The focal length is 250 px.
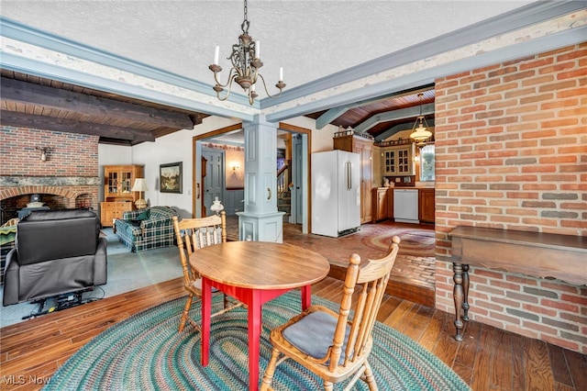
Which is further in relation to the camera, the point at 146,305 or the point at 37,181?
the point at 37,181

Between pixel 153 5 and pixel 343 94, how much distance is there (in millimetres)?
1956

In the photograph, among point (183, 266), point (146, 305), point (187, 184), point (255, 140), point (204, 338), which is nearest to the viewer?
point (204, 338)

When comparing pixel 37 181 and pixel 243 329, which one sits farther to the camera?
pixel 37 181

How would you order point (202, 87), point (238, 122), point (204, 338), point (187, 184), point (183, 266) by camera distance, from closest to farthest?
1. point (204, 338)
2. point (183, 266)
3. point (202, 87)
4. point (238, 122)
5. point (187, 184)

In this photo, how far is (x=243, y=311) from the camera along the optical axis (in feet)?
8.01

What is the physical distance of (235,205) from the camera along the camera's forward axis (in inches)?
338

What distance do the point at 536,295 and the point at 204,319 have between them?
2.49 m

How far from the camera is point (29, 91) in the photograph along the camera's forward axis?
3604 millimetres

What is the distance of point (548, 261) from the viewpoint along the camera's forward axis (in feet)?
5.23

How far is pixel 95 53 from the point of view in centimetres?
238

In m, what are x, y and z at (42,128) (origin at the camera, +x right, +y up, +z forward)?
(-5.60, 1.49, 5.62)

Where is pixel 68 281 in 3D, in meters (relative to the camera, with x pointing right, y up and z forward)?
(-2.41, -0.92, 2.70)

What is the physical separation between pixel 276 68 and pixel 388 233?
408cm

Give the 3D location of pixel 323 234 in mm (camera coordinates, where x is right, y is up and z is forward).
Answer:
(614, -804, 5188)

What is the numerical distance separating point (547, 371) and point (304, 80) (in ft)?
10.9

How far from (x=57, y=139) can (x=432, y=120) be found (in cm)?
982

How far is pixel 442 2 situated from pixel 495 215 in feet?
5.55

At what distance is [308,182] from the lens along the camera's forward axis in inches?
215

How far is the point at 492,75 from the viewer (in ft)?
6.87

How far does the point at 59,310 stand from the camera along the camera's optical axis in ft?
8.14

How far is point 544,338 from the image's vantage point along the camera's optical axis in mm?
1931
